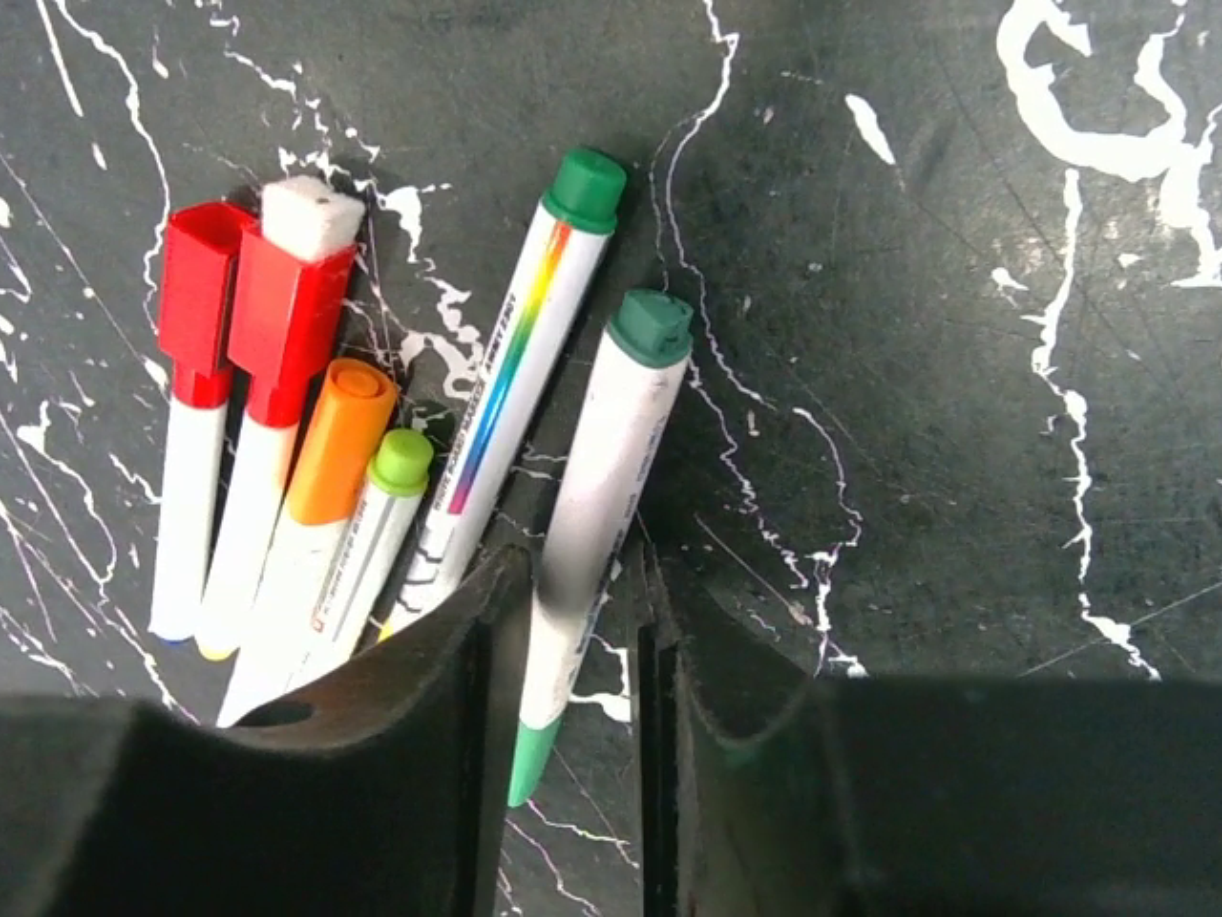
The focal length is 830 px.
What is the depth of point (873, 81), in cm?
10.3
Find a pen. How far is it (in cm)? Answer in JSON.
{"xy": [642, 358], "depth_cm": 11.7}
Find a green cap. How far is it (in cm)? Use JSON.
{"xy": [585, 191], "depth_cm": 11.0}
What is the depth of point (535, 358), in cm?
12.4
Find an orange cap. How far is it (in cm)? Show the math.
Location: (361, 392)
Endpoints: (307, 434), (370, 455)
Size in the image = sqrt((370 - 307)**2 + (455 - 434)**2) = 66 px
Physical size ~ 1.1 cm
Distance = focal length * physical size / size in the image = 830 * 1.1 / 66 = 13.8 cm
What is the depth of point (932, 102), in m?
0.102
